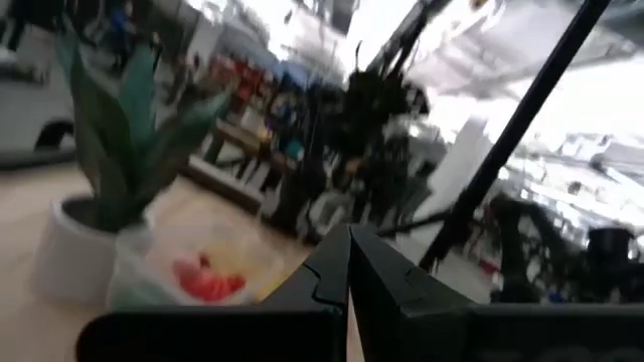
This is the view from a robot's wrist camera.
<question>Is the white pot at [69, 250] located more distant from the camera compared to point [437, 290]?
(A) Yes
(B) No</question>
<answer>A</answer>
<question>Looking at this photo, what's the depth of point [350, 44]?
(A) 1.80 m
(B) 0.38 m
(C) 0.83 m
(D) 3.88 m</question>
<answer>D</answer>
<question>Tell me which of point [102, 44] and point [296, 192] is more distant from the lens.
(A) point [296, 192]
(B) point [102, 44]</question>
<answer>B</answer>
